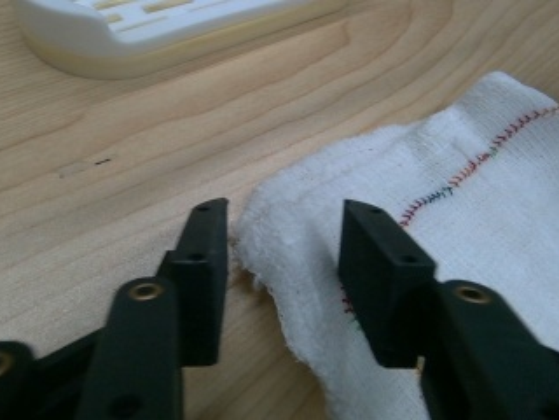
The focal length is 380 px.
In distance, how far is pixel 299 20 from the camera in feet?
0.579

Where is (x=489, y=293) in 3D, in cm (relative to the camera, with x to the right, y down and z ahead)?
(3.6, 1.4, 6.8)

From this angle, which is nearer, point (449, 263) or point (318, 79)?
point (449, 263)

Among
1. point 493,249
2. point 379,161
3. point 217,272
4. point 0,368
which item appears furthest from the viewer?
point 379,161

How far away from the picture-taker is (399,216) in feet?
0.371

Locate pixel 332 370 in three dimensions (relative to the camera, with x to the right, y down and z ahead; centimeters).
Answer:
(1.1, 3.4, 8.1)

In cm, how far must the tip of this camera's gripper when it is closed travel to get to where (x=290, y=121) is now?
5.1

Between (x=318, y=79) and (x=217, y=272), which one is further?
(x=318, y=79)

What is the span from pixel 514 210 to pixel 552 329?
0.154 ft

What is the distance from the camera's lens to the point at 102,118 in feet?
0.410

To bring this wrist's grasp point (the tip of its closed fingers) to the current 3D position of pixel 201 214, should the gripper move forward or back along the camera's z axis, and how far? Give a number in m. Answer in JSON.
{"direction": "back", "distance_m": 0.026}

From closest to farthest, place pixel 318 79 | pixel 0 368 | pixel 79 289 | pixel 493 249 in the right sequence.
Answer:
pixel 0 368, pixel 79 289, pixel 493 249, pixel 318 79

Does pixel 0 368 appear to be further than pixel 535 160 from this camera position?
No

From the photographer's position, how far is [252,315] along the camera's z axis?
0.339 feet

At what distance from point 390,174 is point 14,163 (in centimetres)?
12.2

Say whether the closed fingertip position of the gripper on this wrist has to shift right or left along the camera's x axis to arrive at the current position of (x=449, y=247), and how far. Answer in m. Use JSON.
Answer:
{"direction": "right", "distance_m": 0.046}

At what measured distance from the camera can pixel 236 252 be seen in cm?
9.7

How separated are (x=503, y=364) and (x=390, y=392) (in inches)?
1.35

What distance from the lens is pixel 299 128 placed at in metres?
0.144

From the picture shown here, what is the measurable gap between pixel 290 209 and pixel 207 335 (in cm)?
4.3

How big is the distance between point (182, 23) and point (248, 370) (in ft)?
0.395

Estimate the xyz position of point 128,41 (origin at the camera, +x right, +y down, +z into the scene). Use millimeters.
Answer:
(-52, -58, 125)

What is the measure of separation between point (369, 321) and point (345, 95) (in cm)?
10.8

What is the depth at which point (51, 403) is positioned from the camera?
0.178ft

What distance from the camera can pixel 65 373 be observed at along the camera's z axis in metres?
0.057

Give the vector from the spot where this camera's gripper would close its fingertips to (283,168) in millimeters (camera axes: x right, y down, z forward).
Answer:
(0, -21, 18)

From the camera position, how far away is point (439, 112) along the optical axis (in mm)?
153
